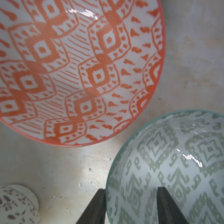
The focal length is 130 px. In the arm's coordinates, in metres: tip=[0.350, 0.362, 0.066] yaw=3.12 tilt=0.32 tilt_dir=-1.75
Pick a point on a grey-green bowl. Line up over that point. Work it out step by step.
Grey-green bowl: at (185, 168)
Spot straight below the gripper: (128, 157)
Error right in the image ≈ 0.056 m
Error up in the image ≈ -0.001 m
Image right, in the arm's axes = (cos(yaw), sin(yaw)) = (cos(3.12), sin(3.12)) = (-1.000, 0.022)
Image up, in the arm's axes = (-sin(yaw), cos(yaw)) = (-0.022, -1.000)
Move = error right * image right + error up * image up = 0.056 * (-1.000, 0.022) + (-0.001) * (-0.022, -1.000) = (-0.056, 0.002) m
Goal = tip + move = (0.350, 0.362) + (-0.056, 0.002) = (0.294, 0.364) m
Distance to move = sqrt((-0.056)^2 + 0.002^2) = 0.056 m
Lined up already (within 0.02 m)? 0.056 >= 0.02, so no
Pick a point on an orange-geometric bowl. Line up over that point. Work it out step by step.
Orange-geometric bowl: at (61, 67)
Spot straight below the gripper: (128, 157)
Error right in the image ≈ -0.065 m
Error up in the image ≈ 0.090 m
Image right, in the arm's axes = (cos(yaw), sin(yaw)) = (cos(3.12), sin(3.12)) = (-1.000, 0.022)
Image up, in the arm's axes = (-sin(yaw), cos(yaw)) = (-0.022, -1.000)
Move = error right * image right + error up * image up = -0.065 * (-1.000, 0.022) + 0.090 * (-0.022, -1.000) = (0.063, -0.091) m
Goal = tip + move = (0.350, 0.362) + (0.063, -0.091) = (0.413, 0.271) m
Distance to move = sqrt(0.063^2 + (-0.091)^2) = 0.111 m
Lined up already (within 0.02 m)? 0.111 >= 0.02, so no
